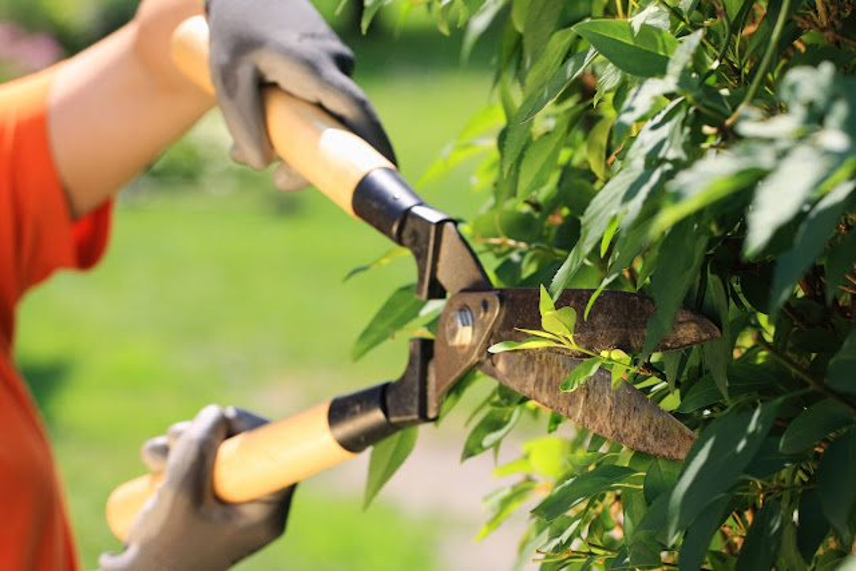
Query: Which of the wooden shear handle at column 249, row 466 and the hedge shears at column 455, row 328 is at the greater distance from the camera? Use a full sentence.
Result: Of the wooden shear handle at column 249, row 466 and the hedge shears at column 455, row 328, the one farther from the camera is the wooden shear handle.
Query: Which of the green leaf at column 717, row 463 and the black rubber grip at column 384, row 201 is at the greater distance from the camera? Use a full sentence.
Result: Of the green leaf at column 717, row 463 and the black rubber grip at column 384, row 201, the one farther from the camera is the black rubber grip.
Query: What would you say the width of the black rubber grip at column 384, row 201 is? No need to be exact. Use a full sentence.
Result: In reality, the black rubber grip at column 384, row 201 is 4cm wide.
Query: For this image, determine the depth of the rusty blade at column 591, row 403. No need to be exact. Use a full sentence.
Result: The distance from the camera to the rusty blade at column 591, row 403 is 101cm.
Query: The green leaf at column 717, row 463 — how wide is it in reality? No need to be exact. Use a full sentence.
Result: The physical width of the green leaf at column 717, row 463 comes out to 3cm.
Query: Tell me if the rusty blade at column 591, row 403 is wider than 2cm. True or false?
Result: True
